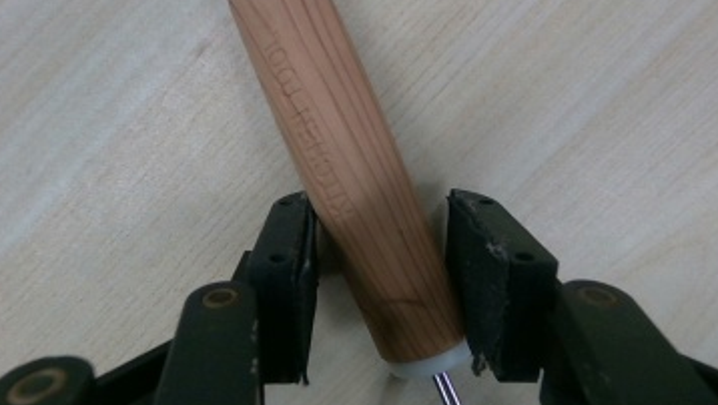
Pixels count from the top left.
The direct distance between the spot at (470, 339) and the round wooden handle near (343, 155) works out to 4.5 cm.
Of the round wooden handle near (343, 155) and the spot at (235, 89), the one sitting further away is the spot at (235, 89).
In camera coordinates, the spot at (470, 339) has a depth of 8.9 cm.
A straight line from the spot at (351, 85) to the spot at (388, 357) would be 5.6 cm long.
The 3D distance between the spot at (3, 107) and the spot at (235, 89) comes to 5.7 cm.
The vector from the spot at (7, 5) to the spot at (466, 335) has a length of 12.9 cm.
